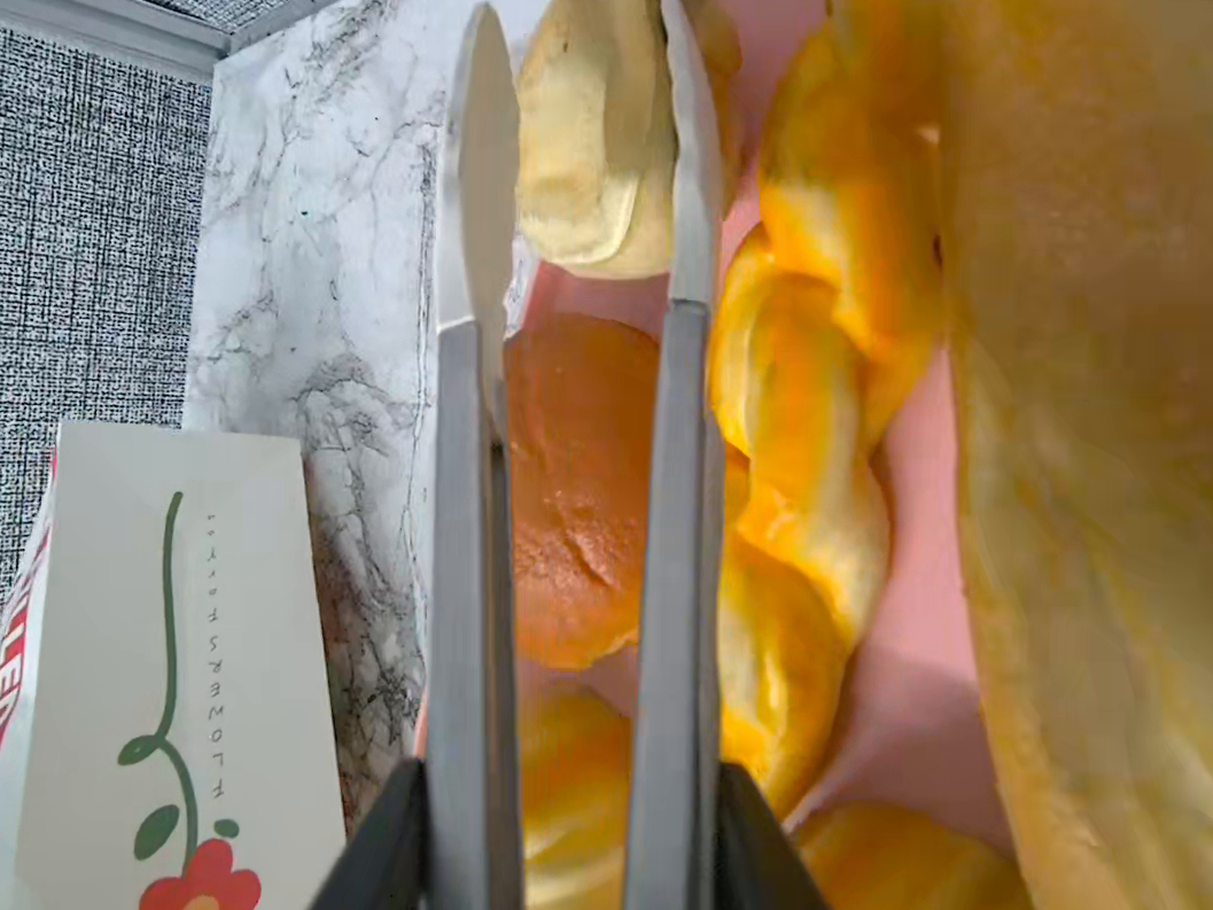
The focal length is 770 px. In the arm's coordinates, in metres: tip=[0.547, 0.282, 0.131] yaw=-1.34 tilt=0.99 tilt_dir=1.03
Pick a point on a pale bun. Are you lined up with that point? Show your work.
Pale bun: pixel (599, 113)
Spot straight below the gripper: (570, 809)
Gap right in the picture: about -0.038 m, ignoring height (the point only appears right of the landing spot because of the viewpoint)
Gap up in the picture: about 0.114 m
Picture right, in the arm's axes = (cos(yaw), sin(yaw)) = (cos(-1.34), sin(-1.34)) = (0.229, -0.973)
Picture up, in the arm's axes = (-sin(yaw), cos(yaw)) = (0.973, 0.229)
Move = gap right * picture right + gap up * picture up = -0.038 * (0.229, -0.973) + 0.114 * (0.973, 0.229) = (0.102, 0.063) m
New position = tip + move = (0.547, 0.282) + (0.102, 0.063) = (0.649, 0.345) m
Length of the move = sqrt(0.102^2 + 0.063^2) = 0.120 m
Lined up (within 0.02 m)? 0.120 >= 0.02, so no
